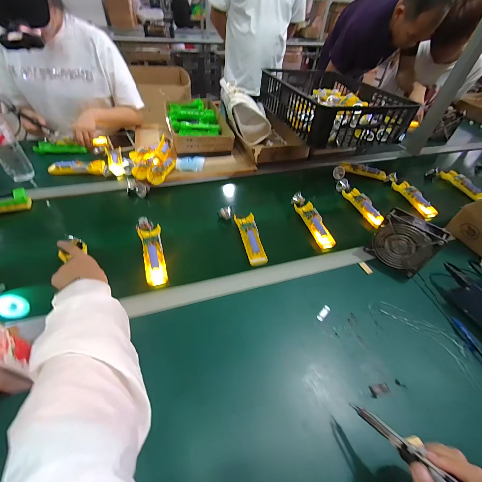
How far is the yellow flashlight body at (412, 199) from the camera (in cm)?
74.0
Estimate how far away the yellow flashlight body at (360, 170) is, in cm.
84.8
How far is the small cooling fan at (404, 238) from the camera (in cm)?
53.5
